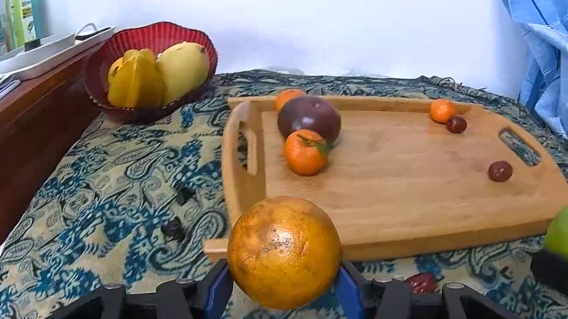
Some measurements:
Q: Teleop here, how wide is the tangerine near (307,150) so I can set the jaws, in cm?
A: 3.9 cm
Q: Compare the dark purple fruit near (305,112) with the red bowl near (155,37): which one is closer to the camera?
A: the dark purple fruit
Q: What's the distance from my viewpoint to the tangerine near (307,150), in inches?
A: 11.3 in
